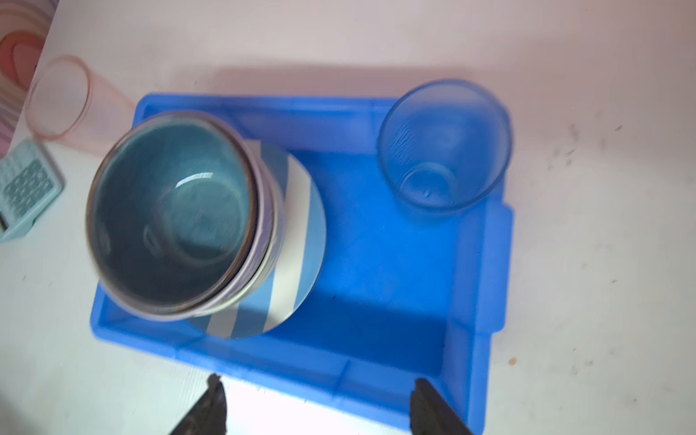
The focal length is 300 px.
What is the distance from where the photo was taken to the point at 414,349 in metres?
0.316

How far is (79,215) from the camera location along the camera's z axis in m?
0.415

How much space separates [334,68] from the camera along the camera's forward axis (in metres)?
0.387

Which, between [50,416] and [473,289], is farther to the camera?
[50,416]

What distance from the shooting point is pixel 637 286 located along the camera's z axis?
0.303 meters

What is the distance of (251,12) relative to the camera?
422mm

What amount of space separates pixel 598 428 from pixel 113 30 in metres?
0.784

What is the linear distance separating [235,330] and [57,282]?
0.331 meters

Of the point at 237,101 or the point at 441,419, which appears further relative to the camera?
the point at 237,101

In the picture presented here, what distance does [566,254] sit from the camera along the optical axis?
1.035ft

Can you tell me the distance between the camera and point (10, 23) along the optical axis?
47.8 centimetres

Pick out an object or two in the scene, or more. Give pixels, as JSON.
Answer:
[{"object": "translucent grey-blue cup", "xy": [444, 148]}]

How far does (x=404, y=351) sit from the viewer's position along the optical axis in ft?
1.041

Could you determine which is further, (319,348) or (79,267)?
(79,267)

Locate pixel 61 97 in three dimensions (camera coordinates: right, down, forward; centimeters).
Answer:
(-47.6, -18.7, 45.7)

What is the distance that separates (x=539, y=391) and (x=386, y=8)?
1.413ft

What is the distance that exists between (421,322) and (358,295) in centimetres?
6.9

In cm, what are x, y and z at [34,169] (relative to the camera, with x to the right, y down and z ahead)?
(-48.8, -7.1, 42.2)
